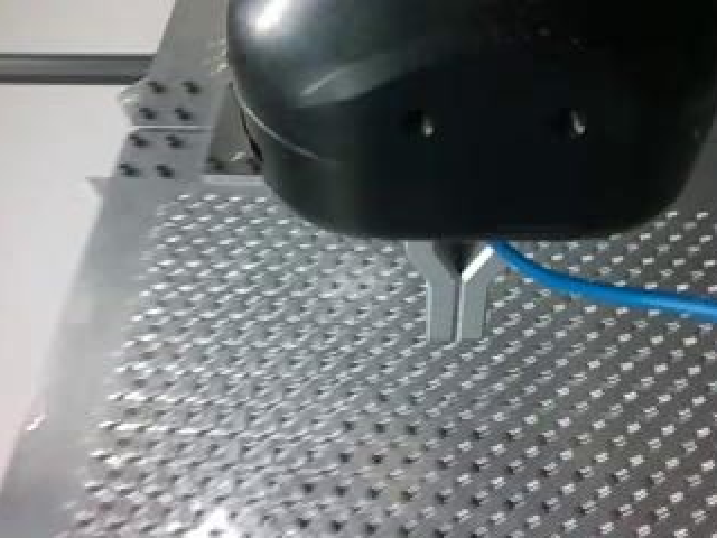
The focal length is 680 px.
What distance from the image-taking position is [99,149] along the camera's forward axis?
1.962 feet

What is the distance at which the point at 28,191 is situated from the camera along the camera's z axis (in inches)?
22.92

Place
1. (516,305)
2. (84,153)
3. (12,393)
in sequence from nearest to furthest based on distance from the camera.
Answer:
(516,305)
(12,393)
(84,153)

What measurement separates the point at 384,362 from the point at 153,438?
152 mm

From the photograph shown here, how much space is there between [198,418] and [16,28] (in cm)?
48.7

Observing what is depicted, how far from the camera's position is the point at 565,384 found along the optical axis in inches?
16.31

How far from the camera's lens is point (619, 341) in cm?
42.6

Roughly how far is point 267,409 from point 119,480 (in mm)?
97

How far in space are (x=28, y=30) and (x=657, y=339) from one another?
647mm

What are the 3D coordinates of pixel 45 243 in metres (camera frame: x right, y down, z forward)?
(-0.241, -0.020, 0.548)

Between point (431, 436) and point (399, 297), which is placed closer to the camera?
point (431, 436)

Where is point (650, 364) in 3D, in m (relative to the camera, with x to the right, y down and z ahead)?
(0.182, 0.059, 0.413)

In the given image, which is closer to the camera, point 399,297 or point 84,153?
point 399,297

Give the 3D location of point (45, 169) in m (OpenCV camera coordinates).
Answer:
(-0.260, -0.083, 0.594)

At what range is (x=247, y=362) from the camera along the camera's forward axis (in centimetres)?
45.3

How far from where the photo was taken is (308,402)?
43.2cm

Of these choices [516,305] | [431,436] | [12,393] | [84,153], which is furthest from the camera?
[84,153]

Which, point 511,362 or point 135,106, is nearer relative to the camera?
point 511,362

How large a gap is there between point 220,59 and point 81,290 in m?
0.238

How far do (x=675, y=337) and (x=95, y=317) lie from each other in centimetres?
38.9

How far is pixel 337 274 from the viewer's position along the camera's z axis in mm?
479

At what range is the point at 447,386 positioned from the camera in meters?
0.424

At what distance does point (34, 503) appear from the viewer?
0.423m
